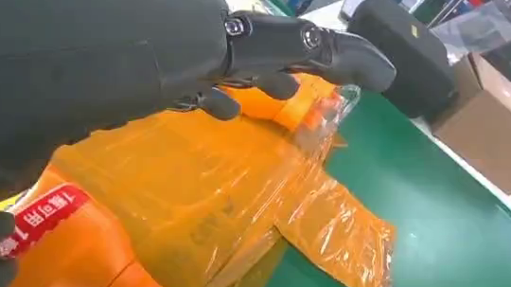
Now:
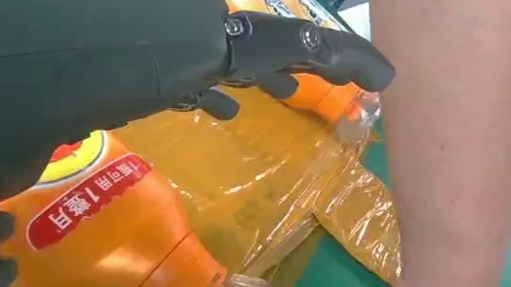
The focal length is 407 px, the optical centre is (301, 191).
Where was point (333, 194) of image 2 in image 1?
[295, 204]
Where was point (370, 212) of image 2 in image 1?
[334, 219]
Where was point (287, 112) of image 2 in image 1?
[247, 123]
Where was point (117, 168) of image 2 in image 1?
[50, 201]
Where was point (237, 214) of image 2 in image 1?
[193, 232]
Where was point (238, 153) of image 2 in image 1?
[195, 169]
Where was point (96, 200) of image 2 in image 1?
[24, 237]
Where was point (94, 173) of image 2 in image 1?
[23, 209]
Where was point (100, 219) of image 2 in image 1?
[30, 256]
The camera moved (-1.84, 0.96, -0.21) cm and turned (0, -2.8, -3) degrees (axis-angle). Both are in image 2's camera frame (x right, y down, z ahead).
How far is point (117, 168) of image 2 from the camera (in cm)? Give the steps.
Match in image 1: (50, 201)
Lens distortion: small
Without the rotation = (50, 201) rotated by (0, 2.8, 3) degrees = (76, 188)
Parallax in x = 76 - 117 = -41 px
Pixels from centre = 76 - 301 = -225 px
Depth = (focal length * move right - pixels from centre * move ahead) / parallax = (407 * (-1.84) - (-225) * (-0.21)) / (-41) = (-748.88 - 47.25) / (-41) = -796.13 / (-41) = 19.4 cm
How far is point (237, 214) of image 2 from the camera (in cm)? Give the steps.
Match in image 1: (193, 232)
Lens distortion: small
Without the rotation = (193, 232) rotated by (0, 2.8, 3) degrees = (212, 226)
Parallax in x = 212 - 237 = -25 px
Pixels from centre = 212 - 301 = -89 px
Depth = (focal length * move right - pixels from centre * move ahead) / parallax = (407 * (-1.84) - (-89) * (-0.21)) / (-25) = (-748.88 - 18.69) / (-25) = -767.57 / (-25) = 30.7 cm
